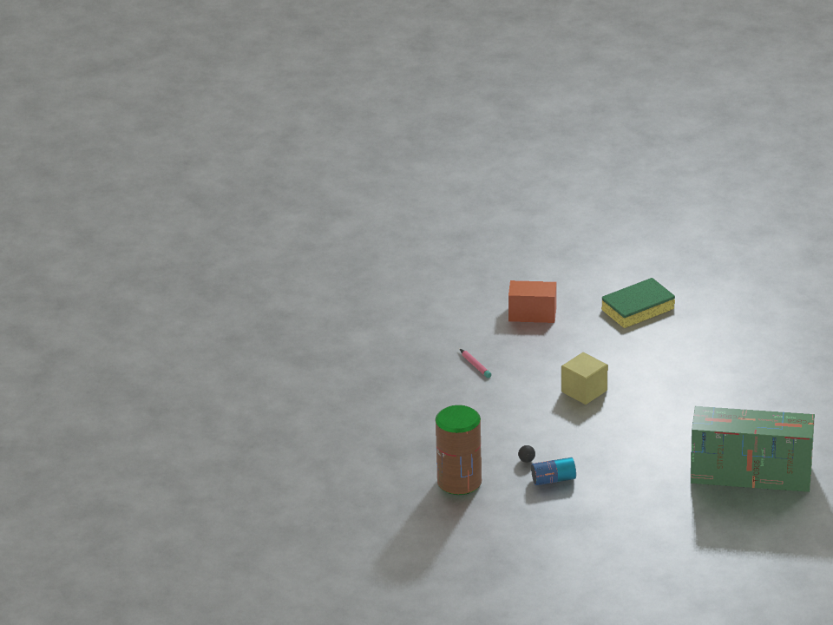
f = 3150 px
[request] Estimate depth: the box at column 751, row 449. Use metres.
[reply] 4.59 metres
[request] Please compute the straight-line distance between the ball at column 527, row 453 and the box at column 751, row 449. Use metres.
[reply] 0.34 metres
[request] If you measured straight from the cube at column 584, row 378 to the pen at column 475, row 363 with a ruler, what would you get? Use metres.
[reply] 0.20 metres
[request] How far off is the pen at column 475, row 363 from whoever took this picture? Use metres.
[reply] 4.89 metres
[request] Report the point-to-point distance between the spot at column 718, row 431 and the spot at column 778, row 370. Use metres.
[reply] 0.33 metres
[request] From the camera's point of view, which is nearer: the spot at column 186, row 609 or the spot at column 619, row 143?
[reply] The spot at column 186, row 609
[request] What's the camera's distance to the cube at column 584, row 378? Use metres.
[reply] 4.78 metres
